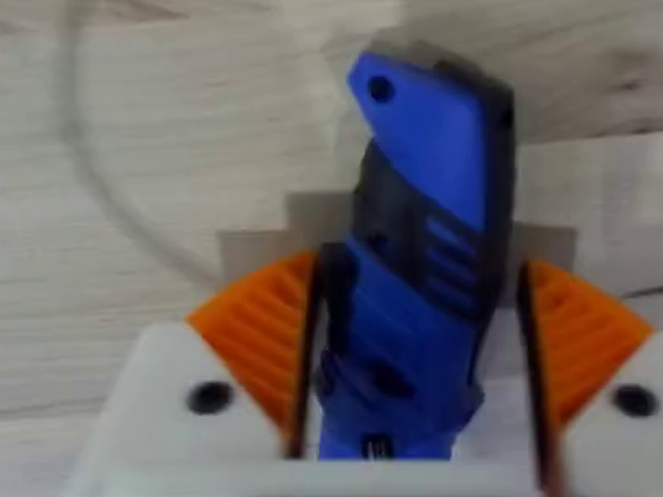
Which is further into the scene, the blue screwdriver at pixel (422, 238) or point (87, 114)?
point (87, 114)
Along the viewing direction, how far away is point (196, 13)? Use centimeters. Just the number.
17.0
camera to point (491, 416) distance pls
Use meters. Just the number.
0.231
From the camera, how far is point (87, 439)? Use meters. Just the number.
0.247
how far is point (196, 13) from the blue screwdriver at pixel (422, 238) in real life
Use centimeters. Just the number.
8.9
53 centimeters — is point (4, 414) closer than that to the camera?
Yes.
